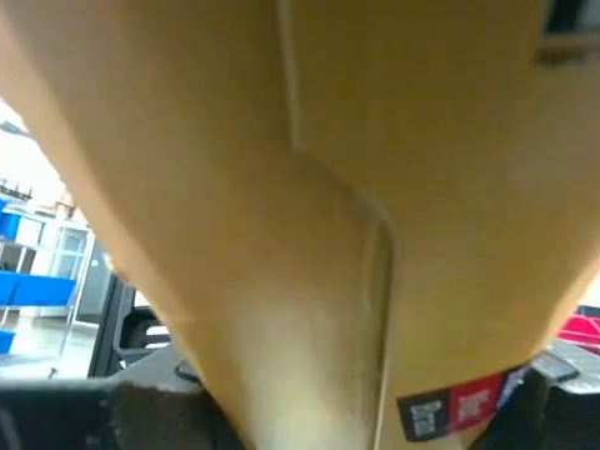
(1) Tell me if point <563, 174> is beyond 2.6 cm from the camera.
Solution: Yes
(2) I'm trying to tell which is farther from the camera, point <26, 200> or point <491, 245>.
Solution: Point <26, 200>
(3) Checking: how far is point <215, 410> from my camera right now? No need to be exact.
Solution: Roughly 6 cm
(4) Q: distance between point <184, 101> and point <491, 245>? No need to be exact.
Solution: Roughly 4 cm
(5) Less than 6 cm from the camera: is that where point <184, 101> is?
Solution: Yes
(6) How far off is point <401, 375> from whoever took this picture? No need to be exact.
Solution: Roughly 6 cm
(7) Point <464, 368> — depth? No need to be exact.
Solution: Roughly 6 cm
